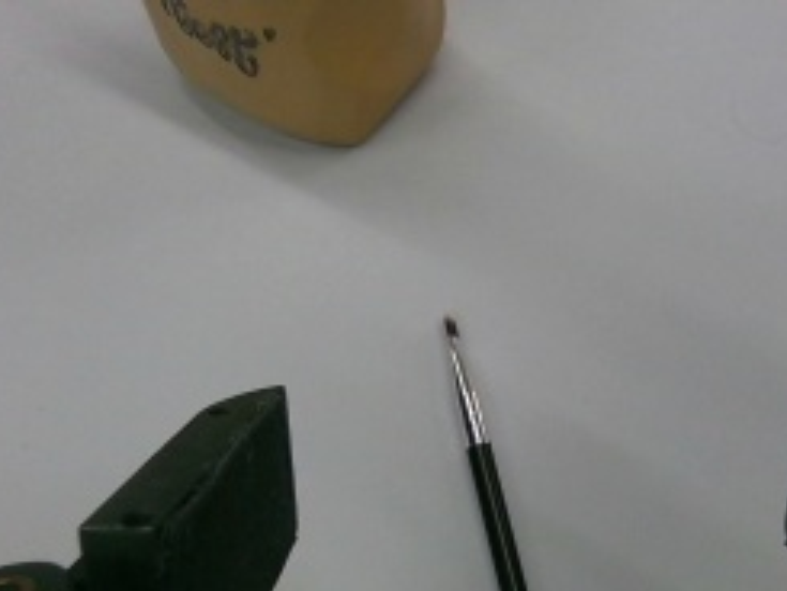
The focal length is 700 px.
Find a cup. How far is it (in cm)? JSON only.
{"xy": [297, 56], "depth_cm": 17.4}
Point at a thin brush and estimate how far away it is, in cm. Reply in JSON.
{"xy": [502, 544], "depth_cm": 15.7}
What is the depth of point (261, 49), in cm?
17.4
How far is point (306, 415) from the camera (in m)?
0.170
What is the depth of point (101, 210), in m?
0.192
